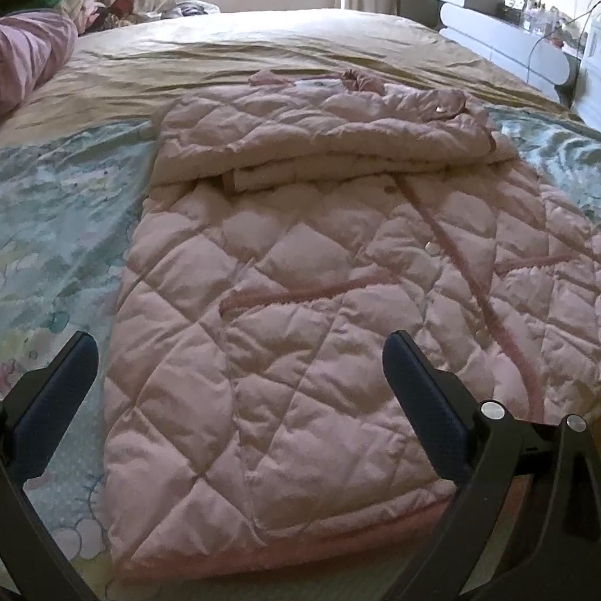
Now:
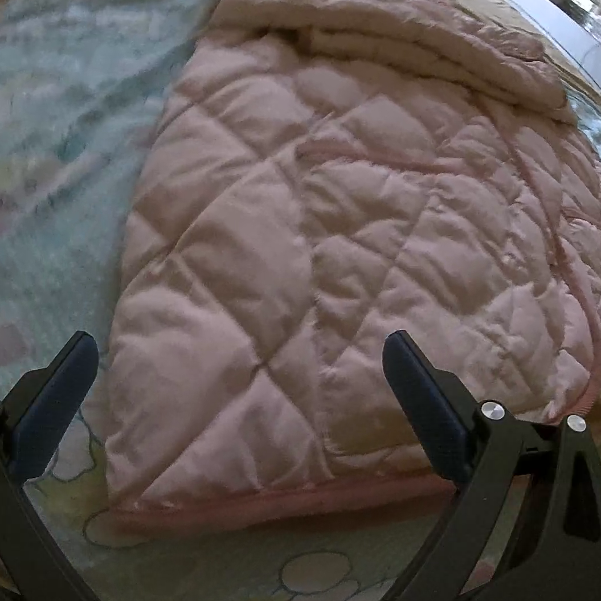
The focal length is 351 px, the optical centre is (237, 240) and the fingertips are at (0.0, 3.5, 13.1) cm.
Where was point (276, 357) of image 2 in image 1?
[210, 469]
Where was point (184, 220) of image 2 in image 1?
[139, 383]
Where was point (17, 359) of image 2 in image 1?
[45, 484]
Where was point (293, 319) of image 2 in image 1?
[219, 443]
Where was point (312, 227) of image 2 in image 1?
[234, 370]
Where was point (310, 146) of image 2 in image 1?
[231, 300]
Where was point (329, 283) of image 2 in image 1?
[246, 413]
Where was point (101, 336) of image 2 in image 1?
[99, 464]
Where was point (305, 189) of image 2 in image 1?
[226, 341]
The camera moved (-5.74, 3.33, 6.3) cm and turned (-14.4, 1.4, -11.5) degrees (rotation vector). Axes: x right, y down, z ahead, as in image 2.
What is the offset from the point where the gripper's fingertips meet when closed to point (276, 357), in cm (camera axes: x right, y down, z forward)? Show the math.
Match in image 1: (210, 469)
Lens distortion: too large to triangulate
Depth ≈ 12.9 cm
Right of the camera ≈ 1.5 cm
Down from the camera ≈ 4.5 cm
From the fingertips = (right, down, depth) - fingertips = (1.5, 4.5, 12.9) - (0.0, 3.5, 13.1) = (1.5, 1.0, -0.2) cm
Between the fingers? yes
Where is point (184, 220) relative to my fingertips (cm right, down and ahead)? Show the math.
Match in image 1: (139, 383)
Lens distortion: too large to triangulate
Depth ≈ 16.0 cm
Right of the camera = (x - centre x) · depth / focal length = (184 - 237) · 16.0 / 351 = -2.4 cm
Down from the camera = (y - centre y) · depth / focal length = (220 - 240) · 16.0 / 351 = -0.9 cm
From the fingertips = (right, down, depth) - fingertips = (-2.4, -0.9, 16.0) - (0.0, 3.5, 13.1) = (-2.4, -4.4, 2.9) cm
Between the fingers? no
